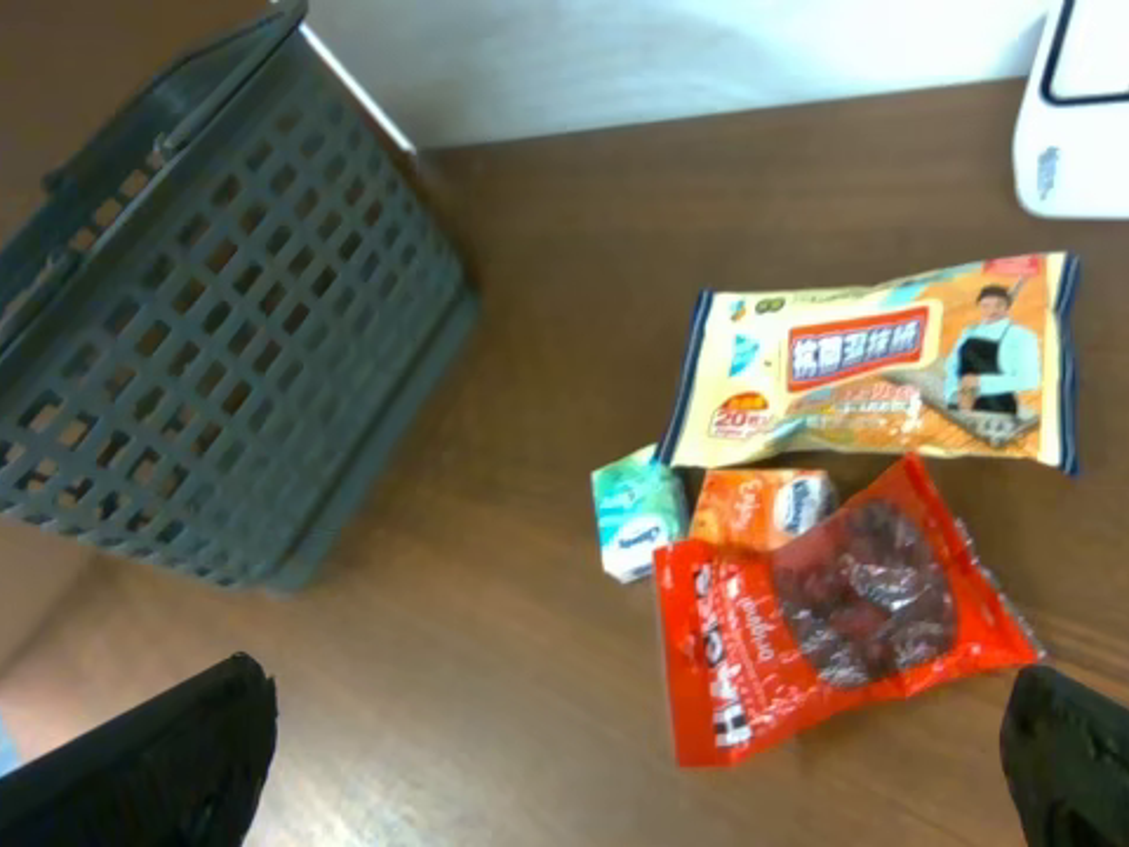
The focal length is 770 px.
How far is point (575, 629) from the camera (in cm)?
46.6
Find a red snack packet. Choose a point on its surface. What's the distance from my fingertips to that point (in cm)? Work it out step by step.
Where the fingertips would meet: at (633, 702), depth ≈ 9.5 cm
Red snack packet: at (817, 627), depth ≈ 34.6 cm
Ahead = object depth - fingertip depth = 34.6 - 9.5 = 25.1 cm
Right of the fingertips ≈ 8.3 cm
Down from the fingertips ≈ 5.8 cm
Straight-line distance = √(ahead² + right² + down²) = √(25.1² + 8.3² + 5.8²) = 27.1 cm
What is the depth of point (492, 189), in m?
0.876
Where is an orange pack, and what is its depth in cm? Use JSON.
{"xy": [760, 507], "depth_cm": 41.4}
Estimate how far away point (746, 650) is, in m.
0.355
